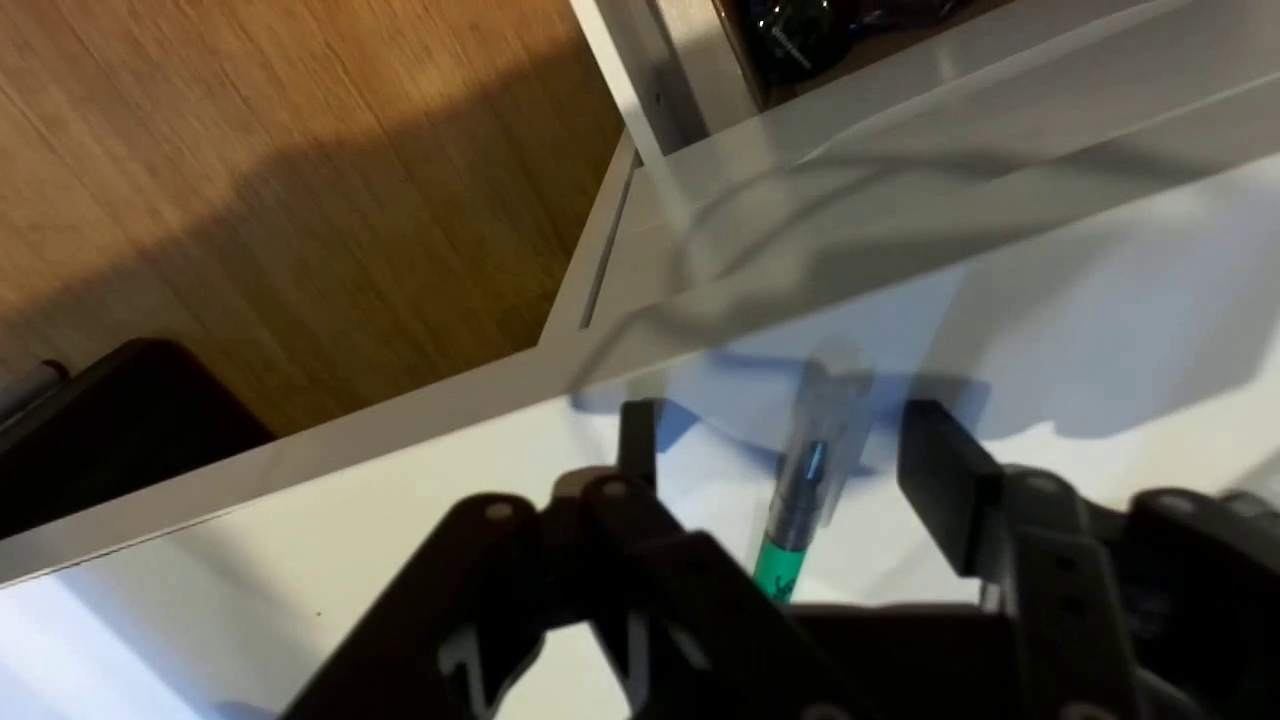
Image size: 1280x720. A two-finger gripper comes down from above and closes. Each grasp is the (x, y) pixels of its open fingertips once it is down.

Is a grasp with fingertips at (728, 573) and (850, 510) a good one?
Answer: No

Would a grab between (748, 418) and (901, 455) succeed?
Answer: No

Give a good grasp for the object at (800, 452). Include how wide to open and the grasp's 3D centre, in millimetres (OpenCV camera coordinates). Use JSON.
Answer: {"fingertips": [[714, 530], [859, 555]], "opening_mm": 38, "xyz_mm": [37, 46, 188]}

